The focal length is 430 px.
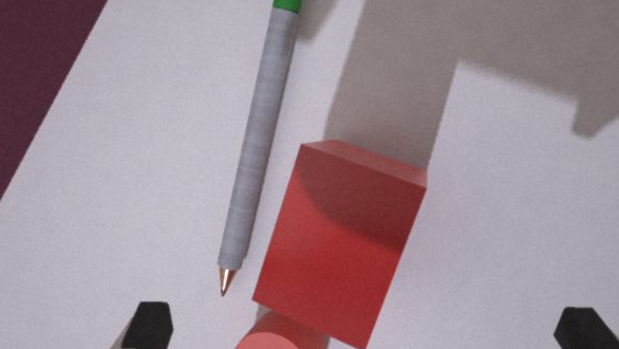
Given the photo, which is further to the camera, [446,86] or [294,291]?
[446,86]

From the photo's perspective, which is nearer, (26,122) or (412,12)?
(412,12)

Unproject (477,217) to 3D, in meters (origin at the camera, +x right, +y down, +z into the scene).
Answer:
(0.062, 0.016, 0.158)

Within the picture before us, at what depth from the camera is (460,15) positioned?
0.152 metres

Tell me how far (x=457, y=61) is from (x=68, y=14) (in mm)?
635

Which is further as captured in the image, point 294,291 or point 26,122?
point 26,122

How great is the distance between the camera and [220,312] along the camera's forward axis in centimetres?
19.0

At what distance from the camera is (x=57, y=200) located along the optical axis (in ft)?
0.682

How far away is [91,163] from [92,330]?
83 millimetres

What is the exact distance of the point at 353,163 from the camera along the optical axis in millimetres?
118

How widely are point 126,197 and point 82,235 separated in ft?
0.107

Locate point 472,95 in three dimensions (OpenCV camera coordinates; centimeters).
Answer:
(5.8, -2.8, 15.4)

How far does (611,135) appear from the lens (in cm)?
14.4

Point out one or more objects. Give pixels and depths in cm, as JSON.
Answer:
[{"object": "pen", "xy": [259, 128], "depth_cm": 16.5}, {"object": "block", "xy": [339, 238], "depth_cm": 12.1}, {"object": "cylinder", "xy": [280, 342], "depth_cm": 15.9}]

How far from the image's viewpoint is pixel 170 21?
18.2 centimetres

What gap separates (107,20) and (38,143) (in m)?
0.071

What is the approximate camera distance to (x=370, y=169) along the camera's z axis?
117mm

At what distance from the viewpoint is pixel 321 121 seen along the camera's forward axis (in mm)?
169
